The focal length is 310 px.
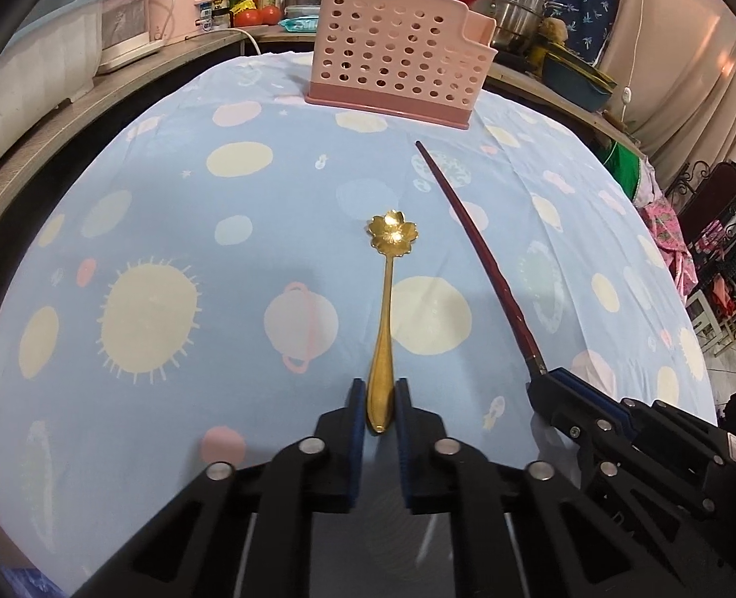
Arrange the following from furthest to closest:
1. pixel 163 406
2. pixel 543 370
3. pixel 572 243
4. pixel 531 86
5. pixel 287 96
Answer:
pixel 531 86, pixel 287 96, pixel 572 243, pixel 543 370, pixel 163 406

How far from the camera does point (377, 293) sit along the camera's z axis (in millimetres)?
154

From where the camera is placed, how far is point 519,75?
590 mm

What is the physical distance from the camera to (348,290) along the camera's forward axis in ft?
0.50

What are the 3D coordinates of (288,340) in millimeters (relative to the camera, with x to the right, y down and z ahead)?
(-36, 18, 133)

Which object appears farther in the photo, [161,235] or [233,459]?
[161,235]

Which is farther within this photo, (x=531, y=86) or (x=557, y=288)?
(x=531, y=86)

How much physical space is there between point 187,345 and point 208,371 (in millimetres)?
17

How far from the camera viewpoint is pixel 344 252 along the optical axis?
0.17 m

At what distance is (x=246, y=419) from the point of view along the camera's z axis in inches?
4.39

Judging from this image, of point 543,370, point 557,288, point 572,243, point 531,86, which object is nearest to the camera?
point 543,370

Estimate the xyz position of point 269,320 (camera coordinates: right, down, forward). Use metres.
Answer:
(-0.046, 0.010, 0.137)

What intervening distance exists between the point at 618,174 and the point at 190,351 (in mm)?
1133

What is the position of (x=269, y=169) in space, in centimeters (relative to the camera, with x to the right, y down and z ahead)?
(-7.1, -9.2, 19.6)

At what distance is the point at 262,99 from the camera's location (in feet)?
0.86

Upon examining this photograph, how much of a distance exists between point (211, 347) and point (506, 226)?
20.3cm

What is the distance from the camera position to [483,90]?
0.43m

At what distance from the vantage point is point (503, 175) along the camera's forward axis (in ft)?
0.81

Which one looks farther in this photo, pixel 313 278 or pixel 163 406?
pixel 313 278

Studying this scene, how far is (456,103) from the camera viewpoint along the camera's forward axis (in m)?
0.28

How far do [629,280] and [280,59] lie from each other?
1.804 feet

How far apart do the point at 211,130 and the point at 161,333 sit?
198mm

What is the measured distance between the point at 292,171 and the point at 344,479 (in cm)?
19.4
